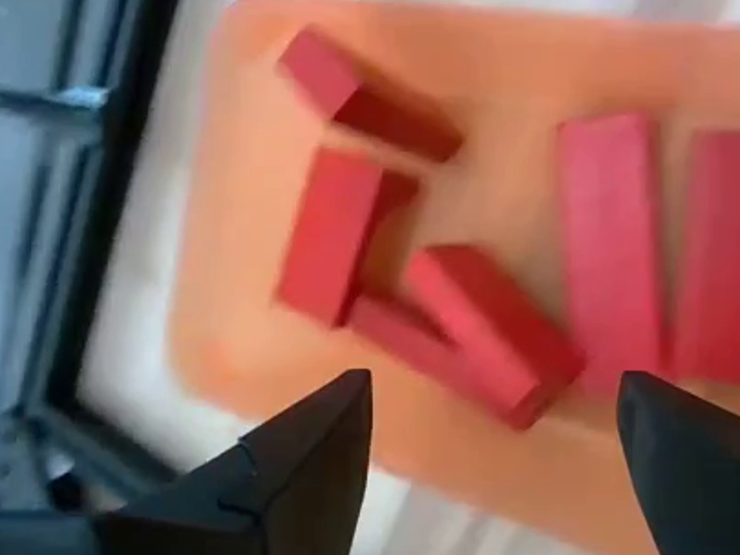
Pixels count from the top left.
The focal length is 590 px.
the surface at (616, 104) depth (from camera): 194 millimeters
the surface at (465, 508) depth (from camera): 229 millimeters
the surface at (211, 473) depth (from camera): 68 millimeters
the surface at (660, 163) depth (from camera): 187 millimeters
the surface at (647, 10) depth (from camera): 188 millimeters
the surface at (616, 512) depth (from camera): 192 millimeters
